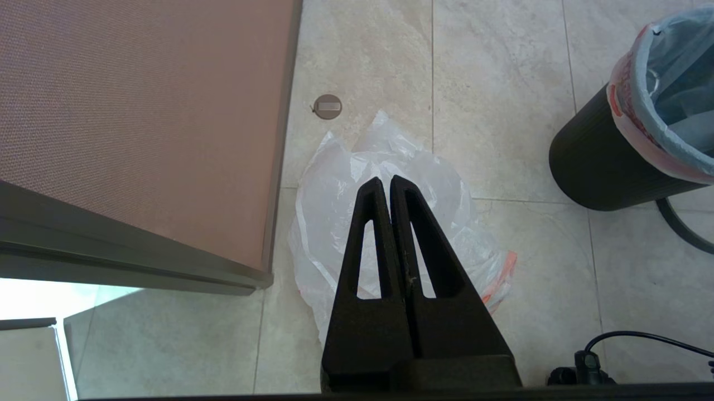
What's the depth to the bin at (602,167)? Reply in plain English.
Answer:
The depth is 23.5 inches.
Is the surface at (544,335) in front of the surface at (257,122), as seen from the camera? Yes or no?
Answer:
No.
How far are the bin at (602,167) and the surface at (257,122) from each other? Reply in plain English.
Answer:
That's roughly 21.8 inches.
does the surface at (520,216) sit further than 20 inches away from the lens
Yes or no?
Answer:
Yes.
